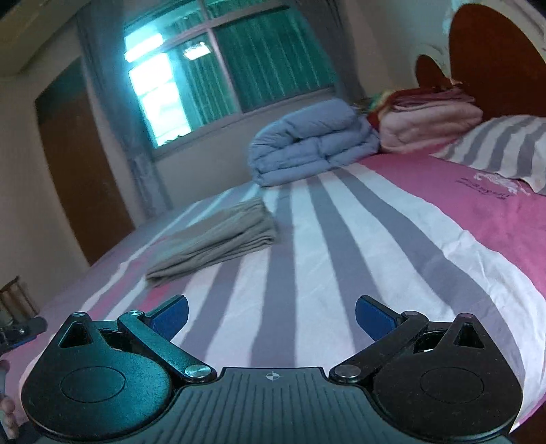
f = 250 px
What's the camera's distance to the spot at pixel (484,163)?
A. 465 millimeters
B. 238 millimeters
A. 465 millimeters
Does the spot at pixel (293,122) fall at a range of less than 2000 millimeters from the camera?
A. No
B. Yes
B. Yes
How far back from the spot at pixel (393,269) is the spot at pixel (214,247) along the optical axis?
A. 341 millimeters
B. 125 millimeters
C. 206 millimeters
C. 206 millimeters
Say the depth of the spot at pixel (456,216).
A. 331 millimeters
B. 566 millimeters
A. 331 millimeters
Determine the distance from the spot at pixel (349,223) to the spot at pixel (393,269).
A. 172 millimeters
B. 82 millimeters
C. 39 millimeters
A. 172 millimeters
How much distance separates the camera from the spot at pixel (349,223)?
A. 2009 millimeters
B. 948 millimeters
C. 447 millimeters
C. 447 millimeters
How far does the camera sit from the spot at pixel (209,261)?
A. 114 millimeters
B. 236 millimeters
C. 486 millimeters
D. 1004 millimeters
C. 486 millimeters
